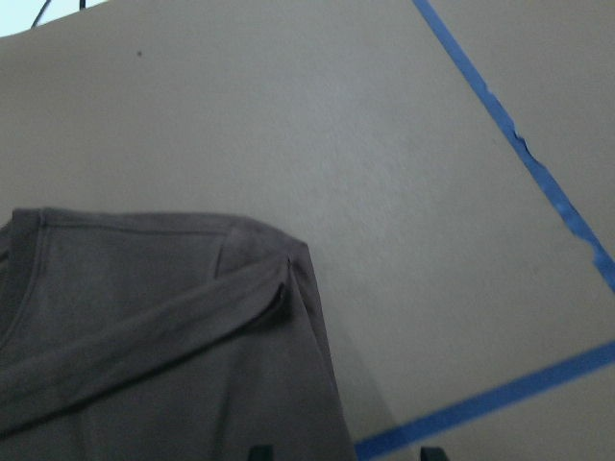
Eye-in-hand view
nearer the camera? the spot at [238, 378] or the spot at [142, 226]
Pretty sure it's the spot at [238, 378].
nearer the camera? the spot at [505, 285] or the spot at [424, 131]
Pretty sure it's the spot at [505, 285].
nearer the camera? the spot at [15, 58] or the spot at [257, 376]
Pretty sure it's the spot at [257, 376].
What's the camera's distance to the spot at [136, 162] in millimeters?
Looks like 303 millimeters.
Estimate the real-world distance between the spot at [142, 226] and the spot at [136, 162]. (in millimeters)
That's roughly 51 millimeters.
